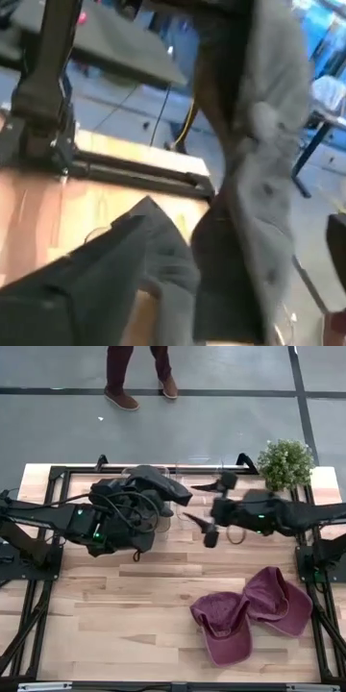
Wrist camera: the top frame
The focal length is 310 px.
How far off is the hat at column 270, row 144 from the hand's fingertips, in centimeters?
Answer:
7 cm in a straight line.
